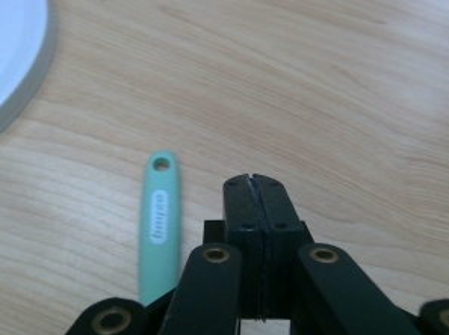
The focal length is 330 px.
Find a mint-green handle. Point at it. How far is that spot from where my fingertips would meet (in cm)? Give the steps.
Where the fingertips would meet: at (248, 206), depth ~ 11.2 cm
Mint-green handle: at (161, 222), depth ~ 14.0 cm
Ahead = object depth - fingertip depth = 14.0 - 11.2 = 2.8 cm
Right of the fingertips ~ -3.5 cm
Down from the fingertips ~ 0.9 cm
Total distance = sqrt(ahead**2 + right**2 + down**2) = sqrt(2.8**2 + (-3.5)**2 + 0.9**2) = 4.6 cm
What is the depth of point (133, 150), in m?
0.162
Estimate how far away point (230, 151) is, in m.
0.166
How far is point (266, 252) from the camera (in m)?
0.078
